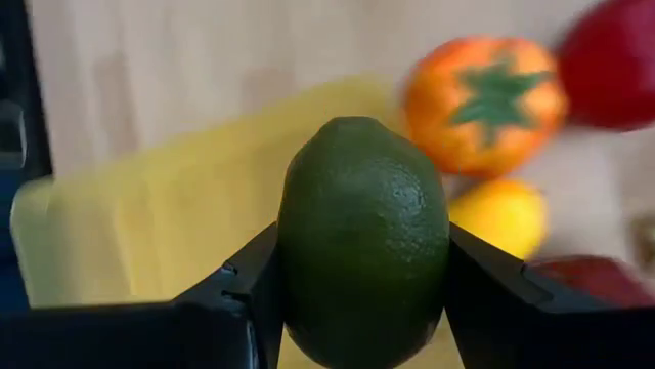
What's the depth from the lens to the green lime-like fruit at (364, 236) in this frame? 8.1 cm
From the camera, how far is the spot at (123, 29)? 27.5 cm
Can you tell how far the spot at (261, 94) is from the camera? 25.2 cm
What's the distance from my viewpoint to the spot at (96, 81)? 28.1 cm
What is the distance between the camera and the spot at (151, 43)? 27.0 cm
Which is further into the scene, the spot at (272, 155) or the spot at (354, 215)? The spot at (272, 155)
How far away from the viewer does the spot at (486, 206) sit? 18.1 cm
